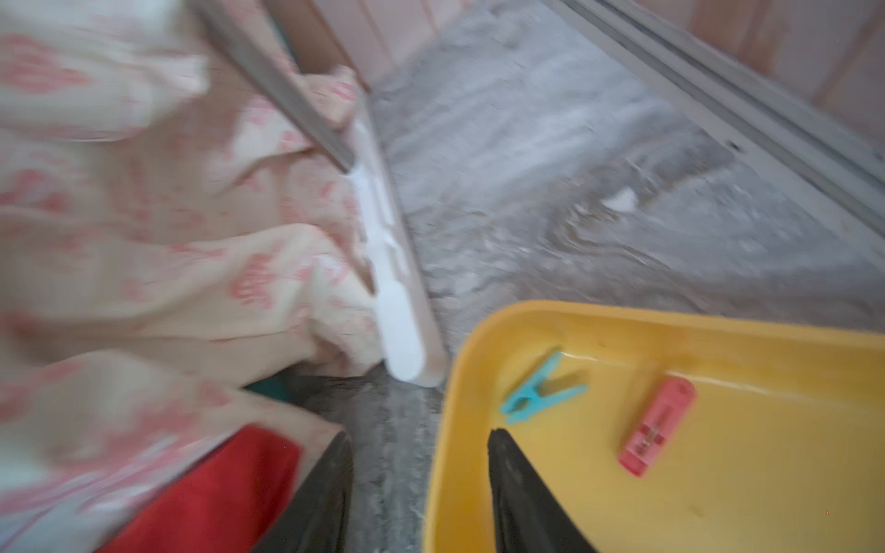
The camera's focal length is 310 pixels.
> Would the coral clothespin at <656, 426> remain out ahead of the end effector after it moves 9 cm forward? Return a boolean.
False
> distance camera the light-blue clothespin at <532, 394>
Answer in centimeters. Tell me briefly.
21.4 cm.
> Is the light-blue clothespin at <532, 394> on the gripper's right or left side? Tell me briefly.
I'd say right.
> Can you confirm the coral clothespin at <656, 426> lies to the right of the end effector? Return a boolean.
True
